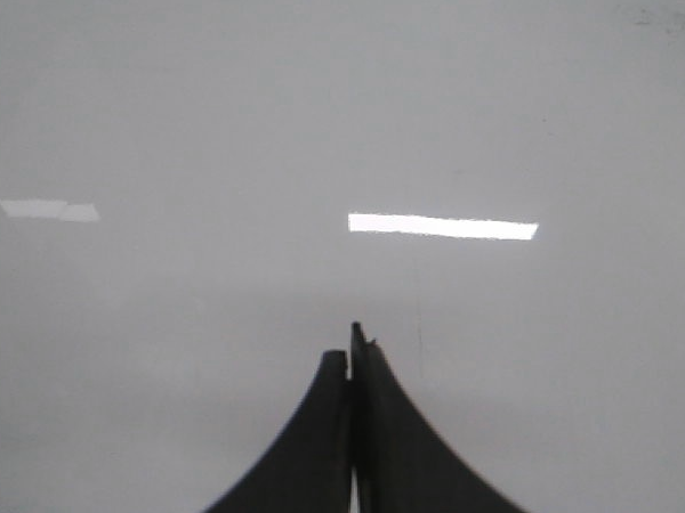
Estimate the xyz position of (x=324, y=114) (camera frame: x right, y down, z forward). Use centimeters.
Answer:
(-1.0, -8.0, 31.5)

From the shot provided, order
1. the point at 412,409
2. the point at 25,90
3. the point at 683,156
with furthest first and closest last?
the point at 25,90 > the point at 683,156 > the point at 412,409

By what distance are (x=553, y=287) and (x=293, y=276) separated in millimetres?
141

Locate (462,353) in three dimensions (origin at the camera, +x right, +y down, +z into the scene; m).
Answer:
(0.065, 0.053, 0.307)

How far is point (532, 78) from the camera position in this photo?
1.013 feet

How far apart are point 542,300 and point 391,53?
0.526 feet

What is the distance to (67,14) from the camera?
32.8 cm

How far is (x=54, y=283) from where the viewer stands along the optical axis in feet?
1.088

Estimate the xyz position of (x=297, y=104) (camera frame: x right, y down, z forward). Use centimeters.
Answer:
(-2.6, -8.6, 31.6)

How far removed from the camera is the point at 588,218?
30.5 centimetres

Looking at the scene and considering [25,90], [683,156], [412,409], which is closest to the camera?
[412,409]

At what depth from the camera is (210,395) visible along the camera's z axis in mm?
318

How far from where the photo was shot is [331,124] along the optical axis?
314mm

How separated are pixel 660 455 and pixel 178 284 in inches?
10.78

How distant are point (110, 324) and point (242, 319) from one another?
0.255 ft

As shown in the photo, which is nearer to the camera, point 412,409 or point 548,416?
point 412,409

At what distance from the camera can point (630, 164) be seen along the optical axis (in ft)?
0.998

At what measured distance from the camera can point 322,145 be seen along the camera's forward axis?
0.314m

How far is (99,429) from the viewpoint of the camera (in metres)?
0.329

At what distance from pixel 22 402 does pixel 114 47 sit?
0.215 m

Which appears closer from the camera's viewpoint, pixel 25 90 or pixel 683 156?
pixel 683 156

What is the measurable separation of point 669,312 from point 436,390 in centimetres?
12.9

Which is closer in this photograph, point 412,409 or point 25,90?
point 412,409
